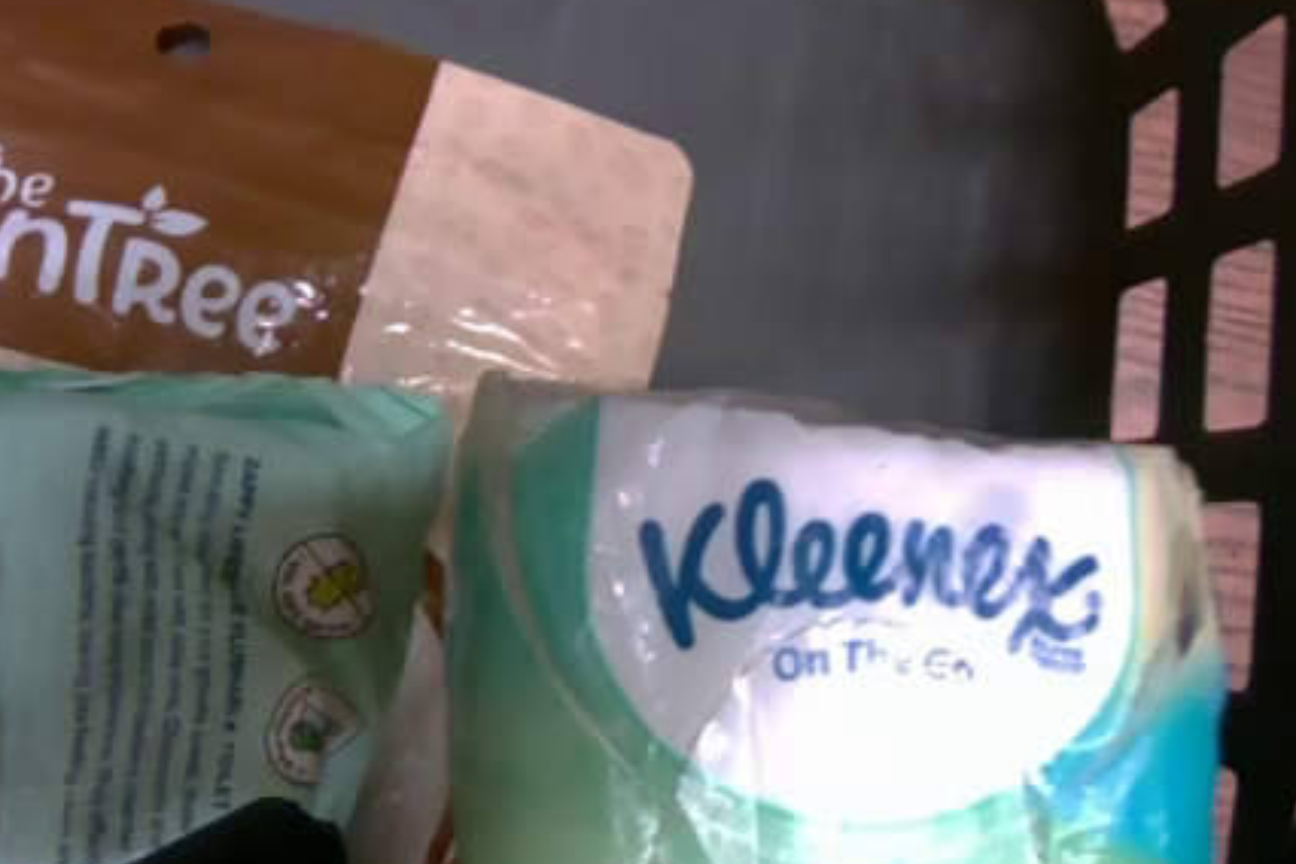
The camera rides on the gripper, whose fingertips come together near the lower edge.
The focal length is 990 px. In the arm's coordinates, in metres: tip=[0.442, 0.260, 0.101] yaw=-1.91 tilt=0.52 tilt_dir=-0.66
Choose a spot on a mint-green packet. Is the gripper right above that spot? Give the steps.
Mint-green packet: at (838, 673)
Spot straight below the gripper: (788, 857)
Error right in the picture ~ -0.003 m
Error up in the picture ~ 0.022 m
Picture right, in the arm's axes = (cos(yaw), sin(yaw)) = (cos(-1.91), sin(-1.91)) = (-0.333, -0.943)
Picture up, in the arm's axes = (-sin(yaw), cos(yaw)) = (0.943, -0.333)
Move = error right * picture right + error up * picture up = -0.003 * (-0.333, -0.943) + 0.022 * (0.943, -0.333) = (0.022, -0.004) m
New position = tip + move = (0.442, 0.260) + (0.022, -0.004) = (0.464, 0.256) m
Distance to move = sqrt(0.022**2 + (-0.004)**2) = 0.022 m
Lined up (within 0.02 m)? 0.022 >= 0.02, so no
